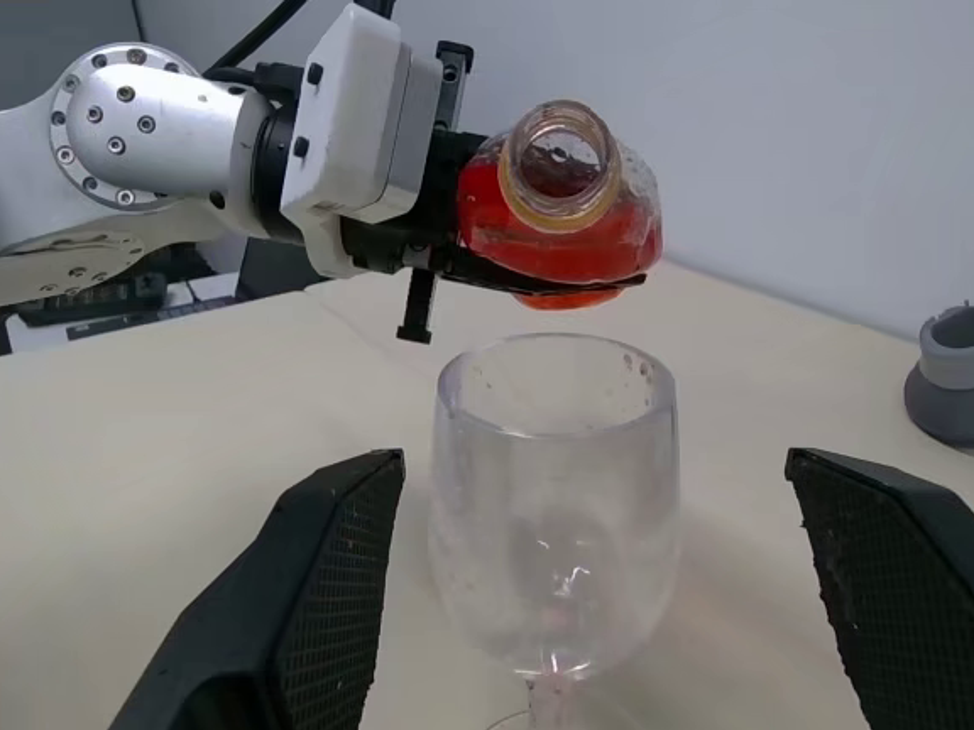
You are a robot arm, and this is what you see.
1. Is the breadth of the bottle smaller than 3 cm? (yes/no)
No.
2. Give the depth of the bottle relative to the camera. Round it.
About 18 cm.
